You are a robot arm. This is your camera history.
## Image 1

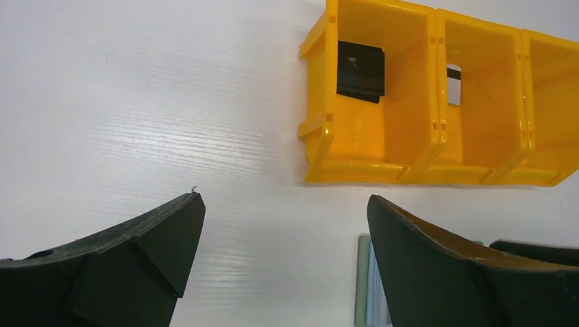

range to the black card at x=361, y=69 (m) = 0.343
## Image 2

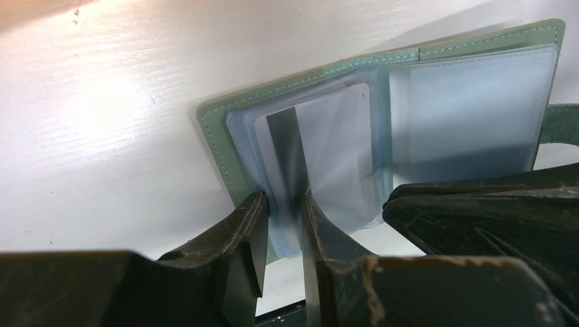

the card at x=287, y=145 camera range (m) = 0.134
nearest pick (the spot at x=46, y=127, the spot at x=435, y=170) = spot at x=46, y=127
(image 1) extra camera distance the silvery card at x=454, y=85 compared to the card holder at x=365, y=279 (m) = 0.061
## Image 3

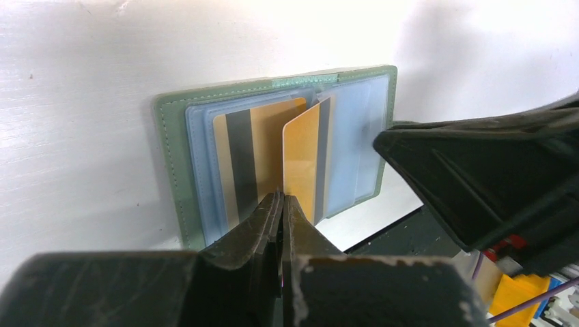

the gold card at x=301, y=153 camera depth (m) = 0.155
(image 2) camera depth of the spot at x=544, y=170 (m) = 0.119
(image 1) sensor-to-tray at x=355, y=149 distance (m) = 0.341
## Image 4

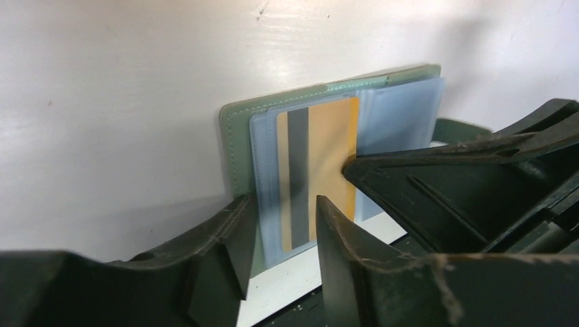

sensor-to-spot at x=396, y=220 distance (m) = 0.165
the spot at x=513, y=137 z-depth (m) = 0.147
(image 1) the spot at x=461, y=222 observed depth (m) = 0.385
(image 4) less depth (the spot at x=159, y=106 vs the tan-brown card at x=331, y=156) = spot at x=159, y=106
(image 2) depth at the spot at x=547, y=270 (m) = 0.100
